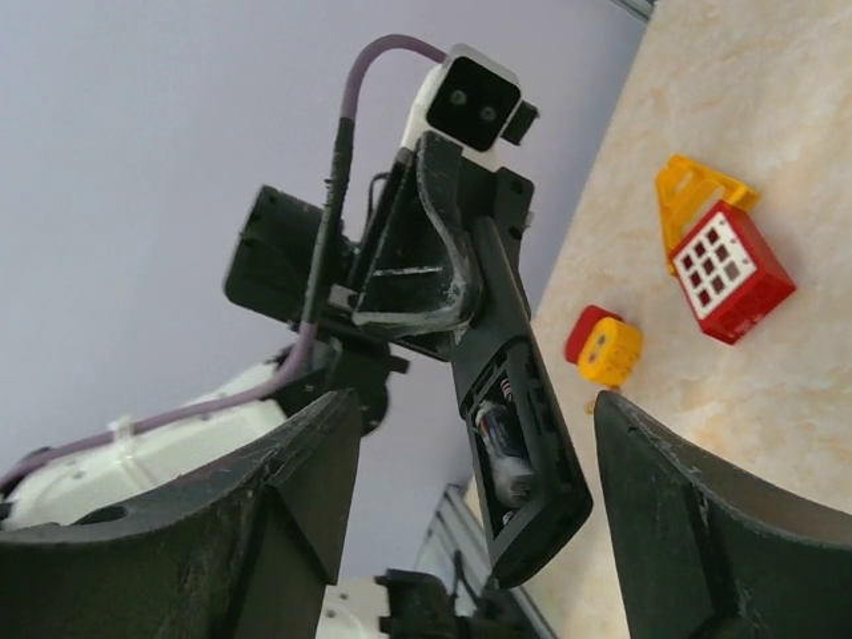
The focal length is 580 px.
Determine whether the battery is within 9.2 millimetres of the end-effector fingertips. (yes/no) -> no
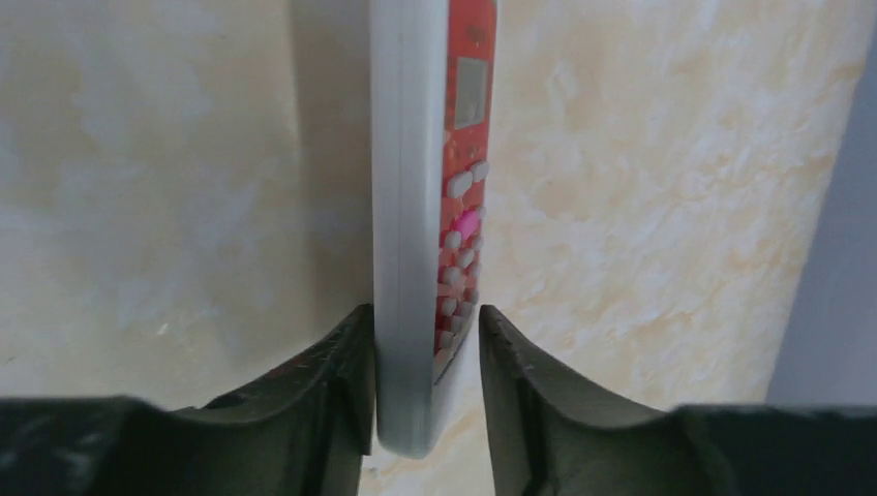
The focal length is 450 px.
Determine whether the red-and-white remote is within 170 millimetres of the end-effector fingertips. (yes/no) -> yes
